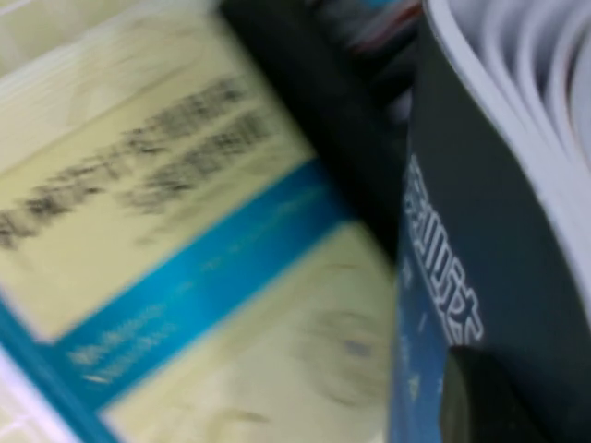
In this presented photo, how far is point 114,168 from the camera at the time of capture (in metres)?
0.308

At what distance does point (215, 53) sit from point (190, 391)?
7.76 inches

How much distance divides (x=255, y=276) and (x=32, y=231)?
0.393 feet

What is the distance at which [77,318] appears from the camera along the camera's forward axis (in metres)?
0.289

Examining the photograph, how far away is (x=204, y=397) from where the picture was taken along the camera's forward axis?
0.302 m

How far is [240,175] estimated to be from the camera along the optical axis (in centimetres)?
33.1

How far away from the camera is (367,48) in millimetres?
316

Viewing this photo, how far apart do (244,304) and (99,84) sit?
147 mm

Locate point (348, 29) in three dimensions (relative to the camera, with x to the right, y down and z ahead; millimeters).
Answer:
(34, -112, 315)

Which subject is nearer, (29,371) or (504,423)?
(504,423)

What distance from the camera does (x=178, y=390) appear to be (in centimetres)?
29.8

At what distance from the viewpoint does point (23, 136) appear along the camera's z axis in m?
0.296

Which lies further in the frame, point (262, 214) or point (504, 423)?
point (262, 214)

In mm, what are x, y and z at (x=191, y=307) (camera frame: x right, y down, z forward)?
(-53, 44, 306)

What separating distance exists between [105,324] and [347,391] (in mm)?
144

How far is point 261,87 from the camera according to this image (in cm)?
34.6

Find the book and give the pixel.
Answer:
[489,231]

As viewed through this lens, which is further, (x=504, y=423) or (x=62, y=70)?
(x=62, y=70)
